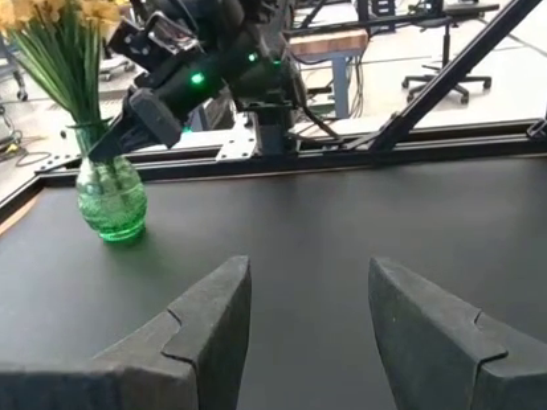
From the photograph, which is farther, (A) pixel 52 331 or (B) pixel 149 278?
(B) pixel 149 278

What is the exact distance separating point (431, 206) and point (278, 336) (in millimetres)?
225

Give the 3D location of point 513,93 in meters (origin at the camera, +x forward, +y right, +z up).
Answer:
(2.919, 1.645, 0.769)

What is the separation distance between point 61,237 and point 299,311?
1.051ft

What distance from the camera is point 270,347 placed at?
32.0cm

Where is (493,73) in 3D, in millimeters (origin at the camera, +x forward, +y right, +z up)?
(3324, 1717, 1030)

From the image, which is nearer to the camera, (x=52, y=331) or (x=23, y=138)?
(x=52, y=331)

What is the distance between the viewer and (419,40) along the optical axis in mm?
4068

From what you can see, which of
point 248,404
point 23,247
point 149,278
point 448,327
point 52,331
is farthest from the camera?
point 23,247

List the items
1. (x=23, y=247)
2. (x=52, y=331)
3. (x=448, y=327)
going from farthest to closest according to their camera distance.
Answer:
(x=23, y=247) → (x=52, y=331) → (x=448, y=327)

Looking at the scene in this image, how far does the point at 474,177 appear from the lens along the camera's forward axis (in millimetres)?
488

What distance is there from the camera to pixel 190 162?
61.1 centimetres

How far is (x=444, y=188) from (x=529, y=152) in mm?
136

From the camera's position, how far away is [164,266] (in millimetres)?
429

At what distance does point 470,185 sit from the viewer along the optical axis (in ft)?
1.557

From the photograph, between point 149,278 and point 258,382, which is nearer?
point 258,382

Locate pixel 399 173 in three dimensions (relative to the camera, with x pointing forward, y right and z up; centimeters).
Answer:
(52.2, 15.3, 3.8)

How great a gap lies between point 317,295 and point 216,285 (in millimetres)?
285

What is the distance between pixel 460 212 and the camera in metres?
0.435

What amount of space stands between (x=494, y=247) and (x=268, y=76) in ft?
1.001

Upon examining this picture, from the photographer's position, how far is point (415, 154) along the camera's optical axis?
1.779 feet

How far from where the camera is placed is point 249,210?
49.9 centimetres

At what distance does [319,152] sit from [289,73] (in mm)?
111
